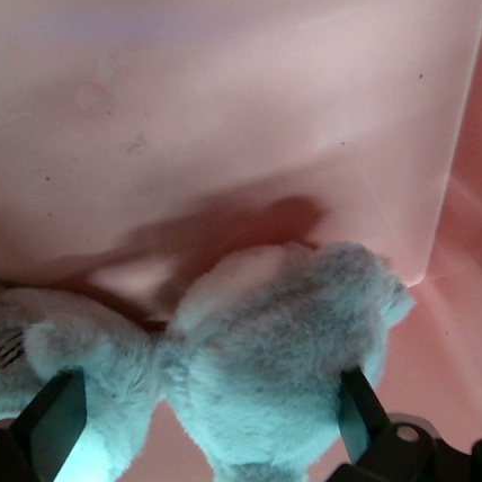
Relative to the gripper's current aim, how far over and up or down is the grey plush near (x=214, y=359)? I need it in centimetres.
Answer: Slide 0.3 cm to the right and 1.8 cm up.
